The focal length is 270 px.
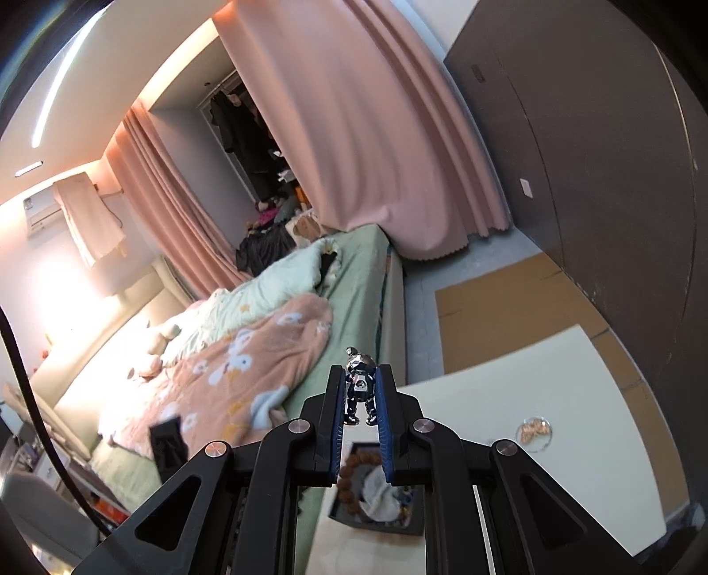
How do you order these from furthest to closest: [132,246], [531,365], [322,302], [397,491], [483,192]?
[132,246]
[483,192]
[322,302]
[531,365]
[397,491]

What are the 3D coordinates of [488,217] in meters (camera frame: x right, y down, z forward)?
(0.821, -0.549, 1.519)

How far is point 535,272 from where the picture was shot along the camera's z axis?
1.137 metres

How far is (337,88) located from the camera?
1.202 meters

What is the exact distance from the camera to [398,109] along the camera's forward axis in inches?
47.45

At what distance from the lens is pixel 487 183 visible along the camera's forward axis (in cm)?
137.7

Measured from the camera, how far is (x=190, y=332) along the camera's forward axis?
127.3 cm

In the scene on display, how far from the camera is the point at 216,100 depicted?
158.6cm

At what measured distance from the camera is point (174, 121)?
1.664 m

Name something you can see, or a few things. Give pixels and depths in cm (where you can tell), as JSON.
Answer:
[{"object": "small clear round dish", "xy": [536, 431]}, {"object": "silver bear pendant", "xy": [361, 385], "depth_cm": 11.8}]

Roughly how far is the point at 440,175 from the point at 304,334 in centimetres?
117.8

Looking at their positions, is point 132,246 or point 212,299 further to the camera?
point 132,246

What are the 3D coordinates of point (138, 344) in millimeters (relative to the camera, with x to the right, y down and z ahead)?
(-1407, 257, 1312)

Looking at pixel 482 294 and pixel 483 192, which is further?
pixel 483 192

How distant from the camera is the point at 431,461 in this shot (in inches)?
2.54

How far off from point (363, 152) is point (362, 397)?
158.3 cm

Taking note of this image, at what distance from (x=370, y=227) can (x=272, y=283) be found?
2.242 feet

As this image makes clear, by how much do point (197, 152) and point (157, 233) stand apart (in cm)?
83.9
